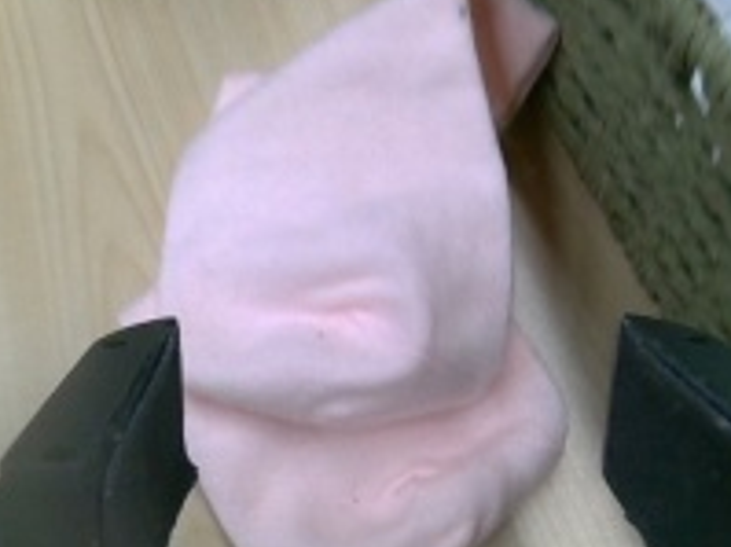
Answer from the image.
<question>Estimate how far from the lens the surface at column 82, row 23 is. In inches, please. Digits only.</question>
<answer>9.9</answer>
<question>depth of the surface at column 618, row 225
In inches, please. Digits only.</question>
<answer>7.5</answer>
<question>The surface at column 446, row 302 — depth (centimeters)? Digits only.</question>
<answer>16.7</answer>
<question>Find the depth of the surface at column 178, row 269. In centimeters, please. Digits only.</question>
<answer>18.3</answer>
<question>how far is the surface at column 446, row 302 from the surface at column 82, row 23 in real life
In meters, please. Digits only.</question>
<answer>0.160</answer>
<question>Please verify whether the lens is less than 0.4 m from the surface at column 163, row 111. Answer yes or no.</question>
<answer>yes</answer>
